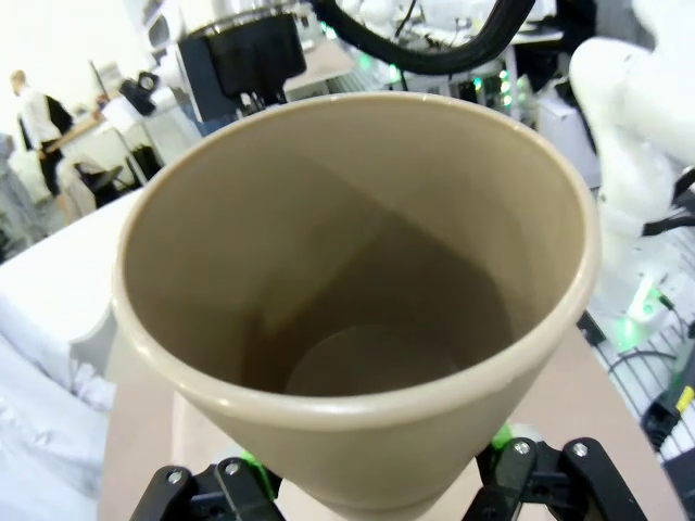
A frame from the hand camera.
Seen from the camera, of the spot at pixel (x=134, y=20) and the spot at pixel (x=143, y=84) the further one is the spot at pixel (x=134, y=20).
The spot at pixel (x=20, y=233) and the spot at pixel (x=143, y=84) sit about 450 cm from each other.
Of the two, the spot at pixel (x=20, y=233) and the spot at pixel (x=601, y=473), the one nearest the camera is the spot at pixel (x=601, y=473).
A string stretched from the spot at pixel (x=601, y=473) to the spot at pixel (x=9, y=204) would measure 469 cm.
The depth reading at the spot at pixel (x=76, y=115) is 318 cm.
